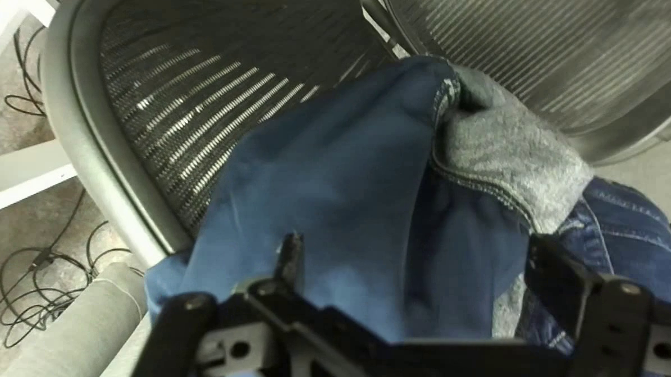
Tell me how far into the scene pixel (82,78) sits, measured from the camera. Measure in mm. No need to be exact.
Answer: ~202 millimeters
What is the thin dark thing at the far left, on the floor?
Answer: It is a tangle of black cables.
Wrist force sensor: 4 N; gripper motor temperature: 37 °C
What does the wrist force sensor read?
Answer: 4 N
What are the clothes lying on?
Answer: A mesh chair
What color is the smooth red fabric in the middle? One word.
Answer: Blue
